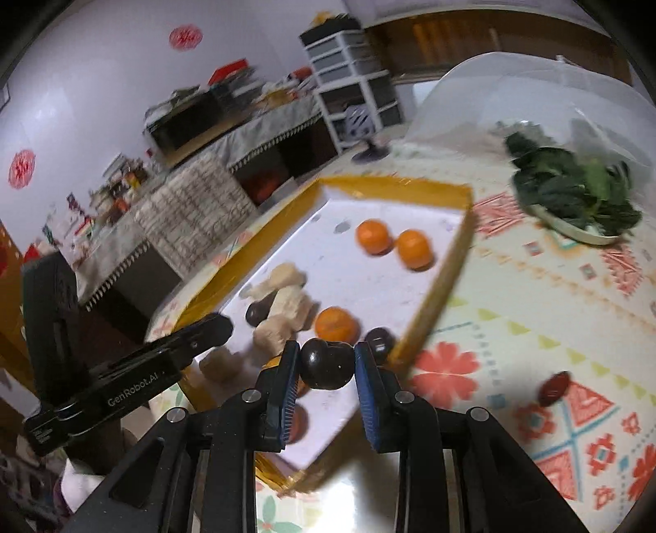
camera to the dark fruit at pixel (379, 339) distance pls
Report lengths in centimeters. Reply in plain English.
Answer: The range from the camera to the dark fruit at pixel (379, 339) is 17.5 centimeters.
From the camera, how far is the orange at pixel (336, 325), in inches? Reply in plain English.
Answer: Looking through the camera, the orange at pixel (336, 325) is about 7.6 inches away.
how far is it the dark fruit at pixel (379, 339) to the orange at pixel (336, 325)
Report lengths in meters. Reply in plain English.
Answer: The estimated distance from the orange at pixel (336, 325) to the dark fruit at pixel (379, 339) is 0.036 meters.
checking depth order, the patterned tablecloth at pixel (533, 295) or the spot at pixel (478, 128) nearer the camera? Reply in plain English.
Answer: For the patterned tablecloth at pixel (533, 295) versus the spot at pixel (478, 128), closer to the camera is the patterned tablecloth at pixel (533, 295).
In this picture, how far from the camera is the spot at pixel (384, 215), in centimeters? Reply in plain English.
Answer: From the lens, the spot at pixel (384, 215) is about 30.7 centimeters away.
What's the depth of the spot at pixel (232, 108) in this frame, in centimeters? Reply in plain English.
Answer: Looking through the camera, the spot at pixel (232, 108) is about 105.7 centimeters away.
